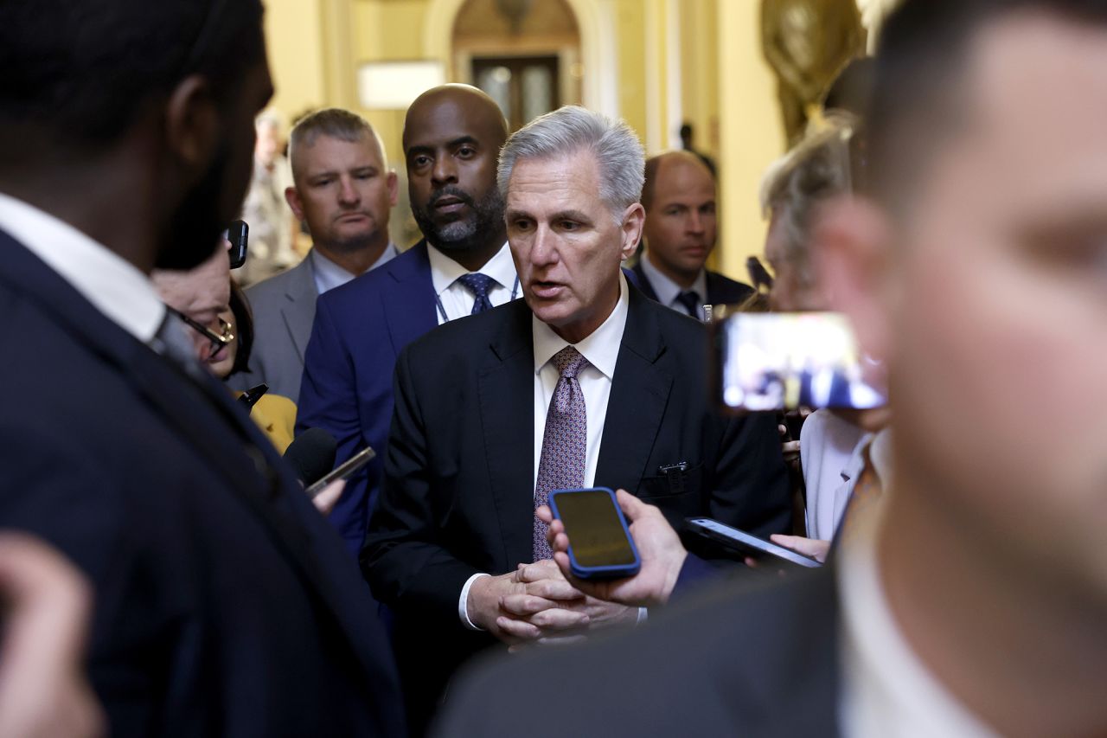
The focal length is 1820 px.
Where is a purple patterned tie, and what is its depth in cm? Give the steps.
Position in the image: (562, 441)
Edge pixels: (542, 559), (573, 348)
Span in the image = √((573 − 542)² + (559 − 348)²) = 213 px
Physical span ≈ 33.6 cm
Distance = focal length × physical span / span in the image = 1820 × 33.6 / 213 = 287.1 cm
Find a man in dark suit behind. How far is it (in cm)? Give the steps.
Position in the image: (530, 405)
Edge pixels: (424, 715), (636, 138)
Span in the image = √((636 − 424)² + (715 − 138)²) = 615 px
Physical span ≈ 98.4 cm
Distance = focal length × physical span / span in the image = 1820 × 98.4 / 615 = 291.2 cm
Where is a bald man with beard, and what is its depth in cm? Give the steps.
Position in the image: (410, 284)
Edge pixels: (333, 523), (486, 94)
Span in the image = √((486 − 333)² + (523 − 94)²) = 455 px
Physical span ≈ 89.3 cm
Distance = focal length × physical span / span in the image = 1820 × 89.3 / 455 = 357.2 cm
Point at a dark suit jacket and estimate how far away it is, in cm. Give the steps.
Position in the image: (495, 466)
Edge pixels: (366, 540), (764, 417)
Span in the image = √((764 − 366)² + (540 − 417)²) = 417 px
Physical span ≈ 66.3 cm
Distance = focal length × physical span / span in the image = 1820 × 66.3 / 417 = 289.4 cm
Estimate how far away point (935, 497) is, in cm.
152.9
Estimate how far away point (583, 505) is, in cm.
250.8
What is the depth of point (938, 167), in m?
1.522
